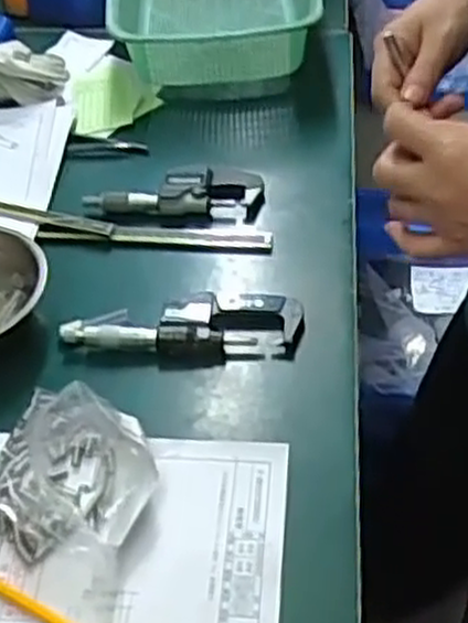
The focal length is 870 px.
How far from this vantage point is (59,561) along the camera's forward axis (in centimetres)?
55.7

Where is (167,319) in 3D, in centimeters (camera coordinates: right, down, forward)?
(-5.0, 0.5, 66.0)

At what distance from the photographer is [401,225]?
522 millimetres

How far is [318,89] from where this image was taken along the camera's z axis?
0.87m

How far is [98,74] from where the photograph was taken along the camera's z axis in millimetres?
883

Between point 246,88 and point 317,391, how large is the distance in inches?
14.72

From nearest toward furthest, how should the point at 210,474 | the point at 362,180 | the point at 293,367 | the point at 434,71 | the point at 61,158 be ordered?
the point at 434,71, the point at 210,474, the point at 293,367, the point at 61,158, the point at 362,180

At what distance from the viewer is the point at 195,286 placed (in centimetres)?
71.9

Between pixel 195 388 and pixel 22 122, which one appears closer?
pixel 195 388

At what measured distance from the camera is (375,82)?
55.4 cm

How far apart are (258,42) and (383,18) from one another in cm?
125.1

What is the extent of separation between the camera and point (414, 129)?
1.567ft

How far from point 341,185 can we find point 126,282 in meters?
0.22

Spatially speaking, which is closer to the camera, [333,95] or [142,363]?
[142,363]

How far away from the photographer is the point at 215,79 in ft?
2.82

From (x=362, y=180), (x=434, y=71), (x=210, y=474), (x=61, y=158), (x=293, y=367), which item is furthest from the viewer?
(x=362, y=180)

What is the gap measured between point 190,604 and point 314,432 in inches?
5.83

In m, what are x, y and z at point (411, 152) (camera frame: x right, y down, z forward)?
(0.101, -0.091, 0.492)

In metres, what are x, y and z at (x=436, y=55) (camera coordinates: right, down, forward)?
(0.128, -0.162, 0.539)

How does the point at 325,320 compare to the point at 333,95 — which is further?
the point at 333,95

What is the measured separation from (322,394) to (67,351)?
0.20m

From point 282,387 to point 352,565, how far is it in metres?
0.14

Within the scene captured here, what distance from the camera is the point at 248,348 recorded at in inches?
26.15
